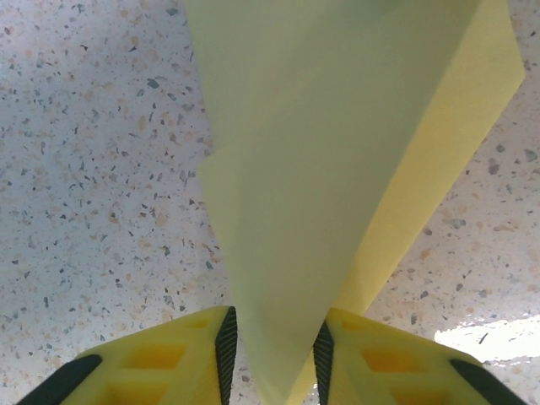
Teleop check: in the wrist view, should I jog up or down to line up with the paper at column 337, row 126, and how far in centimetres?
up by 4.7
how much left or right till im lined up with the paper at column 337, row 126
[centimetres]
right by 1.9
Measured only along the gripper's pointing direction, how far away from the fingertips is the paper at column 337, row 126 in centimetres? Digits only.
3.5
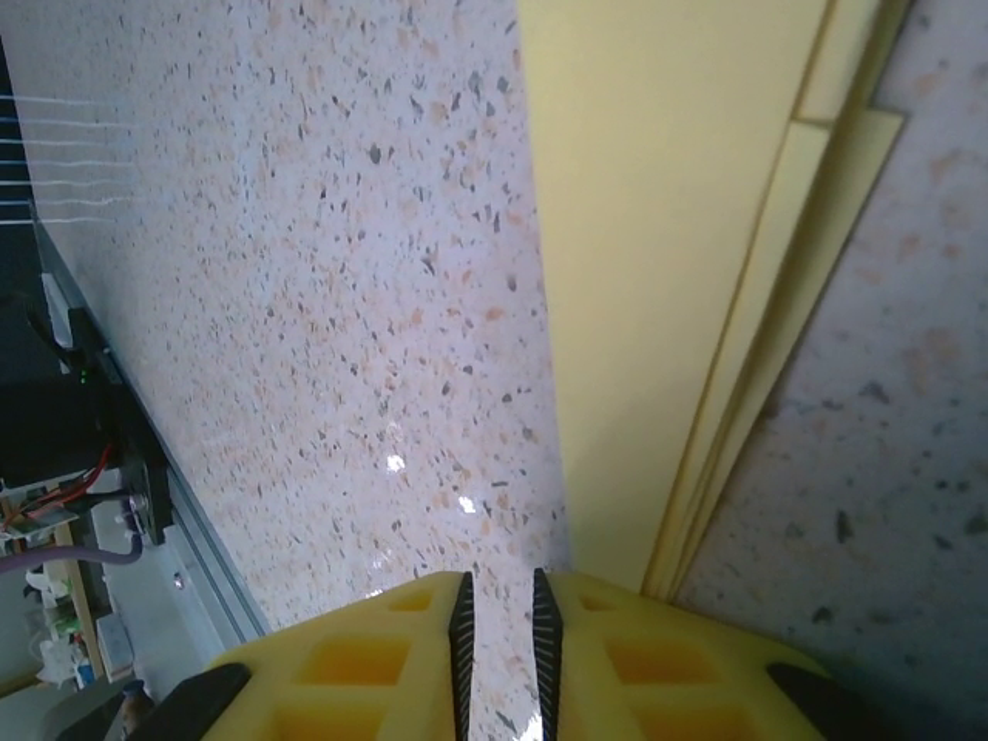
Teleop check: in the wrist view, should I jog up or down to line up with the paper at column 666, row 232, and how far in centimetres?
up by 5.7
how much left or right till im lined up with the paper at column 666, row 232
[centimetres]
right by 1.7
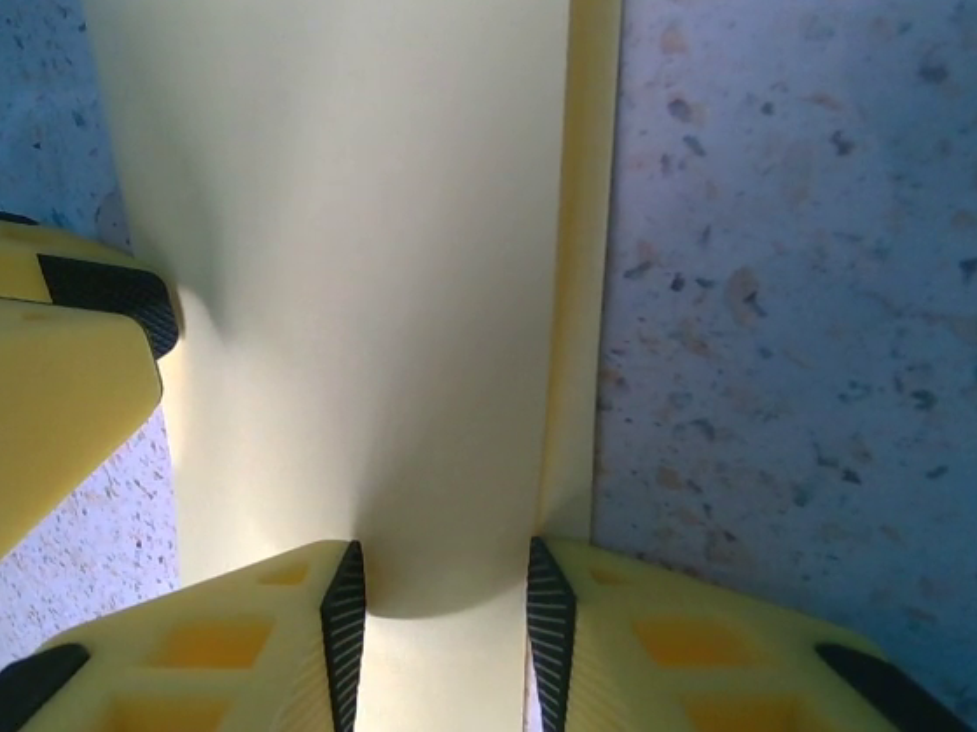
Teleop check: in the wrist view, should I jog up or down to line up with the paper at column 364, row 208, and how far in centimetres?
up by 4.4
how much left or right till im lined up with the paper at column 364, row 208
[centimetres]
left by 1.1
